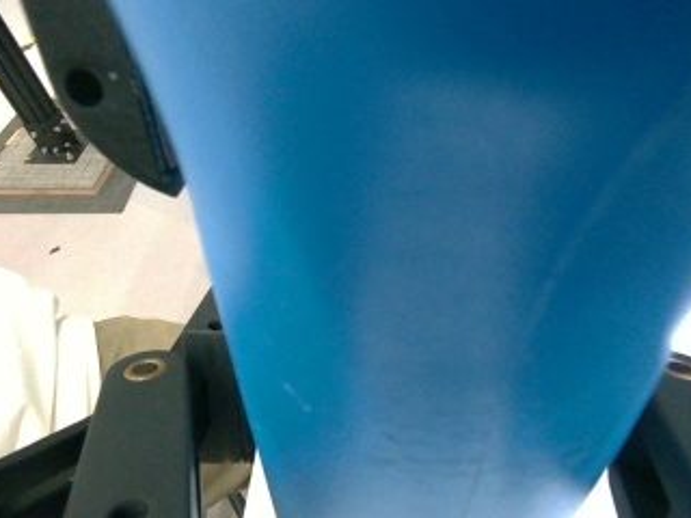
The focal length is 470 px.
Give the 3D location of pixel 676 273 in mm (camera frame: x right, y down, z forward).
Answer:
(32, 1, 45)

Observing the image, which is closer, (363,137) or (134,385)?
(363,137)

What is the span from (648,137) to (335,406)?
0.139 ft

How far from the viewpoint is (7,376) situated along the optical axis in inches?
12.53

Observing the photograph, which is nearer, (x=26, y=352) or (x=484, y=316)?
(x=484, y=316)

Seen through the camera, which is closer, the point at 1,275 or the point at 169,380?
the point at 169,380

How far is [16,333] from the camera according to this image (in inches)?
13.81

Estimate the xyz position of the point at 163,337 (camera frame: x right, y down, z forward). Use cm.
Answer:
(-16.2, 7.0, 41.4)

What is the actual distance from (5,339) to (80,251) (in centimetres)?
110.8

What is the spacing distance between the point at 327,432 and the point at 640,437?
46 mm

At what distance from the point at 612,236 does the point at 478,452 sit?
0.034 metres

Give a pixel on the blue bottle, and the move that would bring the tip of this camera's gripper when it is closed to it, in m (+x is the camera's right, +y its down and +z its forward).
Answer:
(467, 260), offset (0.003, -0.006, -0.071)

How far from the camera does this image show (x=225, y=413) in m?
0.080

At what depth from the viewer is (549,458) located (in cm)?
6.4

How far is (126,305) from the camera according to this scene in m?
1.179

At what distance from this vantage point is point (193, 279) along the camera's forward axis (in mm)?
1226

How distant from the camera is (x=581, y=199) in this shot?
0.039 meters

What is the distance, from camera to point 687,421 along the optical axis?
0.064 m
